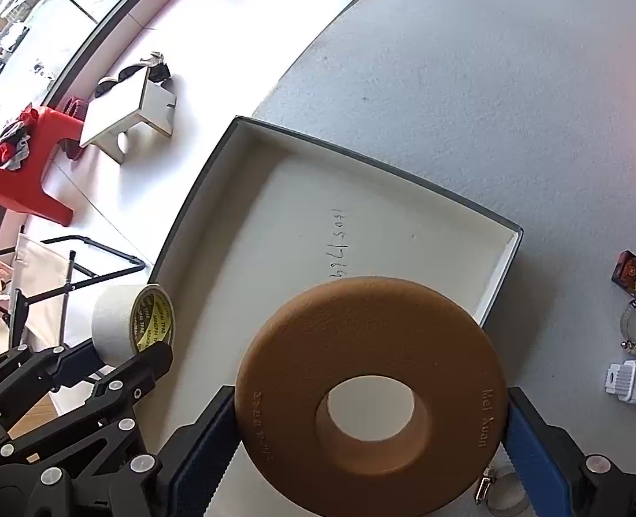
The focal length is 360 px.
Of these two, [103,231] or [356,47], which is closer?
[356,47]

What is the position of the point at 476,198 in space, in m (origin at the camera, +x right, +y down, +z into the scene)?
(0.100, -0.041, 0.210)

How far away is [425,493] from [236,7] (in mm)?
1437

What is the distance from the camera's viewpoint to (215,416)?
0.291 feet

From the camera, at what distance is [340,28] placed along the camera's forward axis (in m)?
0.27

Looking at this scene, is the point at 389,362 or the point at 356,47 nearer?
the point at 389,362

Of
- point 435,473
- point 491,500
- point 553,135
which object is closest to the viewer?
point 435,473

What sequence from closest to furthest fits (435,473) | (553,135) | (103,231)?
(435,473) < (553,135) < (103,231)

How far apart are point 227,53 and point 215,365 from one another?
3.584ft

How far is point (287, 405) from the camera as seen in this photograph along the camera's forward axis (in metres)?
0.09

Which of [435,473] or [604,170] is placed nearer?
[435,473]

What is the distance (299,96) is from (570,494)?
28.6 centimetres

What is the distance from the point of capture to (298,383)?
0.297ft

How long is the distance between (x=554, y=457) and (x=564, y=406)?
0.15 meters

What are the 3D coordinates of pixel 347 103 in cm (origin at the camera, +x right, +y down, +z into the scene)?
(1.9, -11.6, 24.9)

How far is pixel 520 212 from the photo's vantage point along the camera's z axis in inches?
7.88

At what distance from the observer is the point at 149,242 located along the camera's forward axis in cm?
93.7

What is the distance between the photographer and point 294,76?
0.27 m

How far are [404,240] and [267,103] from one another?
6.30 inches

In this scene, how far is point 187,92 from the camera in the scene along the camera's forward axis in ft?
3.32

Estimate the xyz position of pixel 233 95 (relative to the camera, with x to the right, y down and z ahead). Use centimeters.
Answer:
(-25.8, -47.6, 94.7)

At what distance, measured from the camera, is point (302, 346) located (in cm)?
9.0

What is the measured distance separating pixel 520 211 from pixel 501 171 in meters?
0.03
